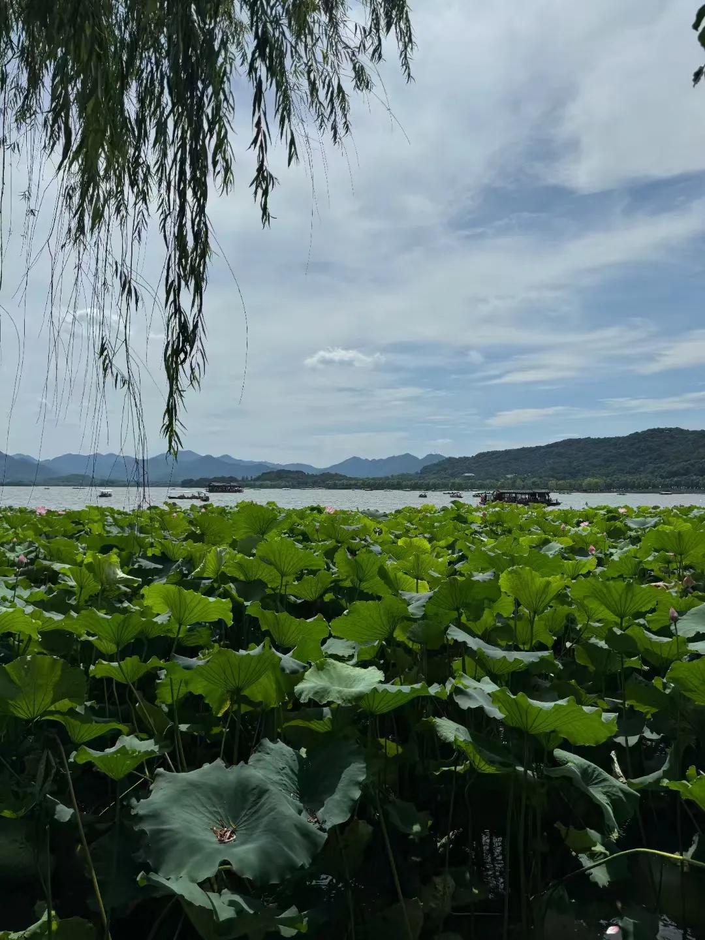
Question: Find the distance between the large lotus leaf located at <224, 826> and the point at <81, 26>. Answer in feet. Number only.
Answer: 7.9

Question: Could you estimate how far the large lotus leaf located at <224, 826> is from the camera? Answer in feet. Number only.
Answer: 7.7

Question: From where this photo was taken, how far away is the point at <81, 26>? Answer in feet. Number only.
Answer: 8.5

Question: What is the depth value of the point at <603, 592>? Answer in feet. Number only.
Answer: 8.6

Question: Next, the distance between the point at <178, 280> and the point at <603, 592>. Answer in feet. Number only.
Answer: 5.4

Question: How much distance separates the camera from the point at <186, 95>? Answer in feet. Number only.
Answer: 8.7

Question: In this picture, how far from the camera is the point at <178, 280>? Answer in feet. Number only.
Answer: 8.8

